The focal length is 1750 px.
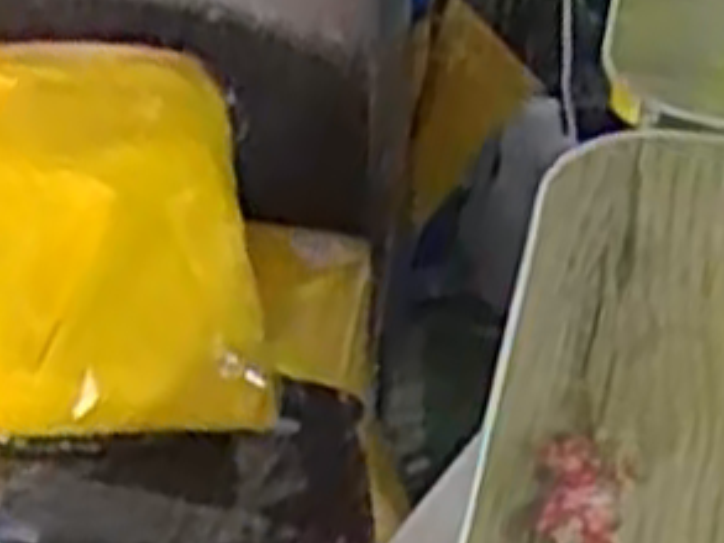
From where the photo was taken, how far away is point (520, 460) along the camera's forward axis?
59.6 centimetres

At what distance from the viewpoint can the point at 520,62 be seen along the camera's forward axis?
47.09 inches

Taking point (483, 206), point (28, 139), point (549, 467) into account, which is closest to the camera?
point (549, 467)

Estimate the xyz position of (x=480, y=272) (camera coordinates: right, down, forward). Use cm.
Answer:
(9.0, 0.1, 134.2)

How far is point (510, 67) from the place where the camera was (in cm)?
120.9

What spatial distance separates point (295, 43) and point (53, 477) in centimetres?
31.5

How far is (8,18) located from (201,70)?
17.0cm

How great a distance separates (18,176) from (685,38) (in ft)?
1.243

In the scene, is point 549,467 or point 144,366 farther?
point 144,366

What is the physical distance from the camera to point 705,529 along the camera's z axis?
0.561 metres

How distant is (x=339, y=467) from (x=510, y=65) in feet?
1.094

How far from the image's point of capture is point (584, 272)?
26.84 inches

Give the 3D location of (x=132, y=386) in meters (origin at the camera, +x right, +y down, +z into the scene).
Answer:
(-0.123, 0.062, 0.971)

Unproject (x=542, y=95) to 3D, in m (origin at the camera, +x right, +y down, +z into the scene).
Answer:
(0.122, -0.120, 1.186)

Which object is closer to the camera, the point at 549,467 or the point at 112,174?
the point at 549,467

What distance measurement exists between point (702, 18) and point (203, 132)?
0.300m

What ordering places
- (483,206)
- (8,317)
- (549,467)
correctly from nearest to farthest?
(549,467), (8,317), (483,206)

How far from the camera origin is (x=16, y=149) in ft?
3.317

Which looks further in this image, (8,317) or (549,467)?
(8,317)

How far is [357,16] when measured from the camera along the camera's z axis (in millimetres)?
1112

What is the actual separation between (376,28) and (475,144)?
18.4cm

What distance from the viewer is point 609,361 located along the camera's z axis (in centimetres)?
65.3

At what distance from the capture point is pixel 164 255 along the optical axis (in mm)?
979
